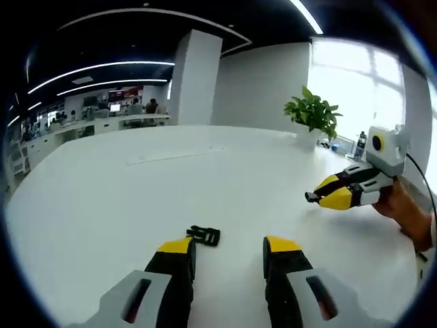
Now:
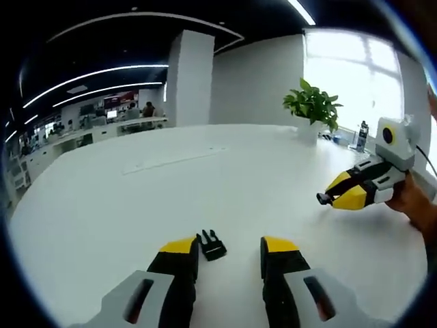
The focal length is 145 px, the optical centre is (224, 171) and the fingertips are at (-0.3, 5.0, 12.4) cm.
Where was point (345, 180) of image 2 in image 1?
[333, 182]
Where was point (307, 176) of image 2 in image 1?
[303, 180]
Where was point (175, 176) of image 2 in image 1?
[175, 170]
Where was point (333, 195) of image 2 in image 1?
[321, 195]
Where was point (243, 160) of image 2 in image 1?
[241, 160]
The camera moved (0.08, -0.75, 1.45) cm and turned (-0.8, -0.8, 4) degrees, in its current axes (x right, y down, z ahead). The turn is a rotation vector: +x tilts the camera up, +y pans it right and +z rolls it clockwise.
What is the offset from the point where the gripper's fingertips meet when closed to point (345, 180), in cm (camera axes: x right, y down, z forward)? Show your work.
Match in image 1: (333, 182)
Lens distortion: too large to triangulate
Depth ≈ 14.3 cm
Right of the camera ≈ 16.0 cm
Down from the camera ≈ 1.2 cm
Offset = (right, down, depth) - fingertips = (16.0, 1.2, 14.3) - (-0.3, 5.0, 12.4) = (16.3, -3.8, 1.9) cm
Between the fingers? no
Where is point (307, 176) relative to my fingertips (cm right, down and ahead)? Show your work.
Match in image 1: (303, 180)
Lens distortion: too large to triangulate
Depth ≈ 26.7 cm
Right of the camera ≈ 17.2 cm
Down from the camera ≈ 1.1 cm
Offset = (right, down, depth) - fingertips = (17.2, 1.1, 26.7) - (-0.3, 5.0, 12.4) = (17.5, -3.9, 14.3) cm
Between the fingers? no
